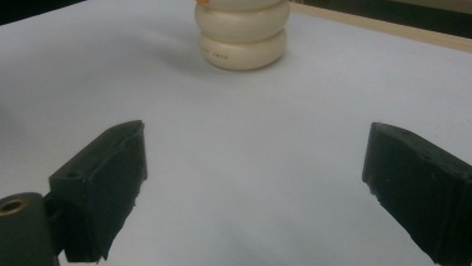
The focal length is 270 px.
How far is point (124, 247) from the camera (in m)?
0.161
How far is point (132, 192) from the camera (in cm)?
8.4
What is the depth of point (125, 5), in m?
0.483
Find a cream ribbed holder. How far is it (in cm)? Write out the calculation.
Location: (241, 9)
Opposite edges: (195, 18), (287, 18)
Size in pixels = 287 - 195 = 92 px
Actual size ≈ 9.6 cm
Distance = focal length · actual size / size in pixels = 270 · 9.6 / 92 = 28.2 cm
